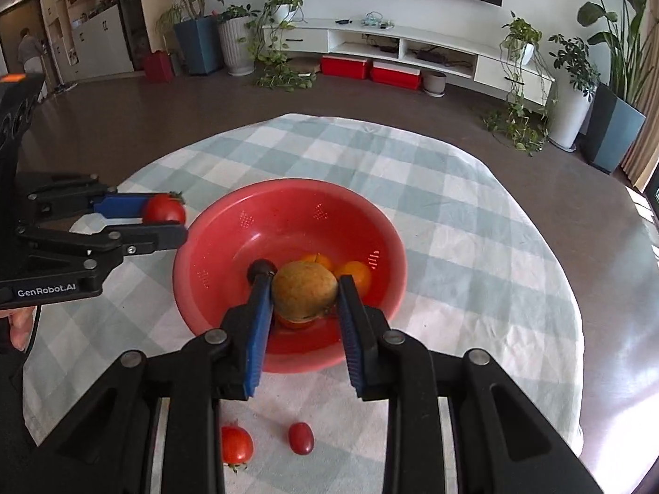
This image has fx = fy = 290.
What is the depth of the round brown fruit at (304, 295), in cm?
12.6
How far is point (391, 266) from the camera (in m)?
0.223
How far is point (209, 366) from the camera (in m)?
0.066
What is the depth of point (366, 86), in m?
1.827
